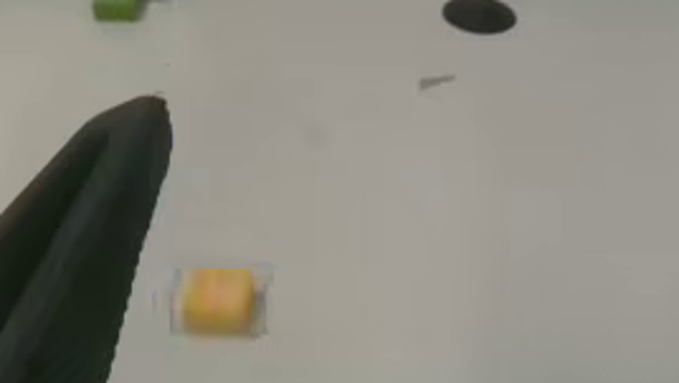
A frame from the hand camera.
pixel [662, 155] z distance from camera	20.5 inches
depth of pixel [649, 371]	15.6 inches
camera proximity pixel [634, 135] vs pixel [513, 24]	pixel [634, 135]
